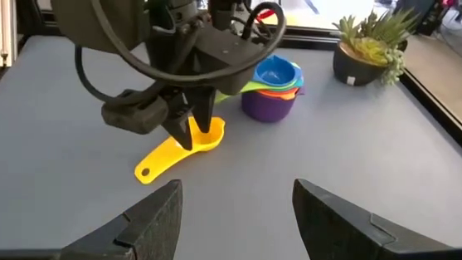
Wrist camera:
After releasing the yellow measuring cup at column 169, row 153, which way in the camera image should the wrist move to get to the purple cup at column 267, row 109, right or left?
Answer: Right.
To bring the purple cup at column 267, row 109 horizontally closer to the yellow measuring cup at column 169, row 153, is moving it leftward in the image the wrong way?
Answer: No.
